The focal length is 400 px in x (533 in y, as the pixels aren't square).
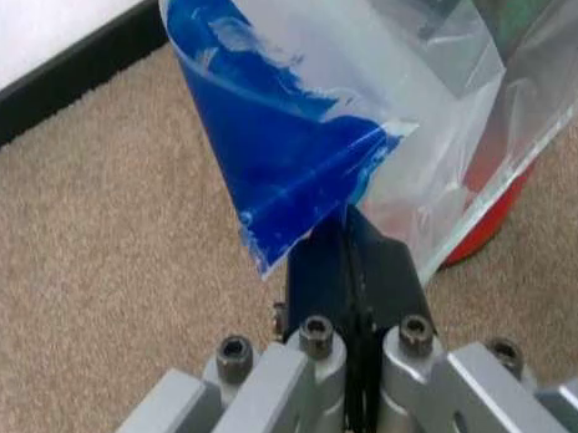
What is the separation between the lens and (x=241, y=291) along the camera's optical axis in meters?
0.384

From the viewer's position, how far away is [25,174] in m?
0.502

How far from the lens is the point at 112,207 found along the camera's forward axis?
0.454 meters

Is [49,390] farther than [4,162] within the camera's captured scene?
No

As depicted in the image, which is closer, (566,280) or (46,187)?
(566,280)

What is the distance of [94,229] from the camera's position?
448 mm

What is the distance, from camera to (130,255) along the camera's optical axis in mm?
426

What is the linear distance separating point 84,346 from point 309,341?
14.97 inches

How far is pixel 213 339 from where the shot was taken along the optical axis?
37.1 centimetres

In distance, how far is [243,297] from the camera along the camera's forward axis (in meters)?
0.381

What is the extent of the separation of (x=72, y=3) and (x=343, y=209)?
1.477 feet

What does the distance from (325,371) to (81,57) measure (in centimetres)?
50.6

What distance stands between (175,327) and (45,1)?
30.1cm

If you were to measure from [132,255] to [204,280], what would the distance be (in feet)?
0.287

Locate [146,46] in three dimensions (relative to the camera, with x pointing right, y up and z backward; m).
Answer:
(-0.178, 0.159, -0.514)

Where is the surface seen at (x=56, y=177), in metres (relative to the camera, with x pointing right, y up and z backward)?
(-0.276, 0.035, -0.489)

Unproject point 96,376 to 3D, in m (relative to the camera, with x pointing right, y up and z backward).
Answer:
(-0.182, -0.114, -0.385)

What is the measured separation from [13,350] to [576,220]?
543 mm

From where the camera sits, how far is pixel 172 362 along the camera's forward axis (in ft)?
1.220

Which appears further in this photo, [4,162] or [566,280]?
[4,162]

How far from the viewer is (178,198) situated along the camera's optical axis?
0.437 m
